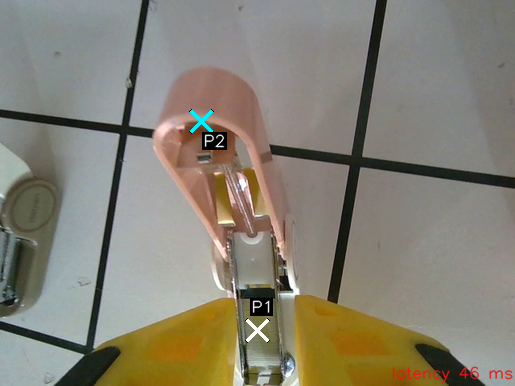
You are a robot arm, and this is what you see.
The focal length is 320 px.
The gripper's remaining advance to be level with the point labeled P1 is 9 mm.
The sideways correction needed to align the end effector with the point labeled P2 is 13 mm left.
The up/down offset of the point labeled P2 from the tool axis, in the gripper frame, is 58 mm up.
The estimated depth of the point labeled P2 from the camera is 60 mm.
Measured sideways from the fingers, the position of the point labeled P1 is 2 mm left.
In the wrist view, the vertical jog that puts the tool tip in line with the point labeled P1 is 17 mm down.
